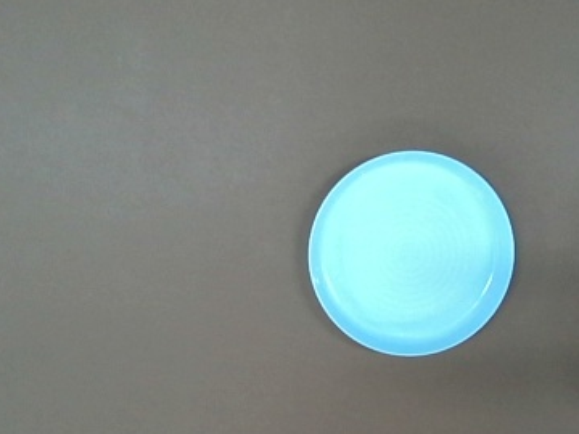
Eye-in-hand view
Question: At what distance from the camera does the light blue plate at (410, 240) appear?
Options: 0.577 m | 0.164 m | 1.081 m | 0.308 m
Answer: 0.577 m

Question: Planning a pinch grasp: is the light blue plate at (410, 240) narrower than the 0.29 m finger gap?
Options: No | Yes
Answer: Yes

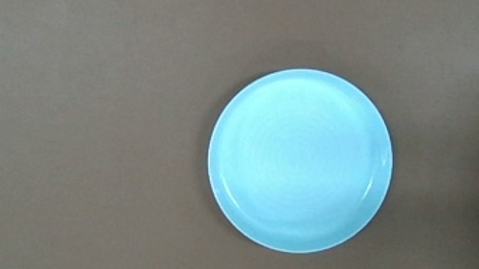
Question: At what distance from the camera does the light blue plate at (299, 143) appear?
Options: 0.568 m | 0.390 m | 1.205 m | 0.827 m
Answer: 0.568 m

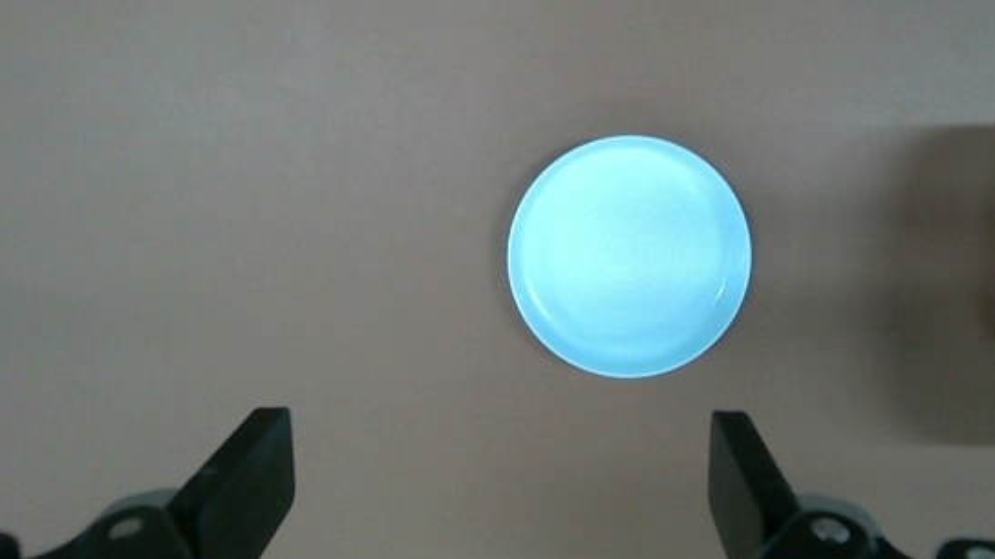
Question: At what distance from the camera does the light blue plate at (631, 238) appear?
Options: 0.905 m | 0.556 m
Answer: 0.556 m

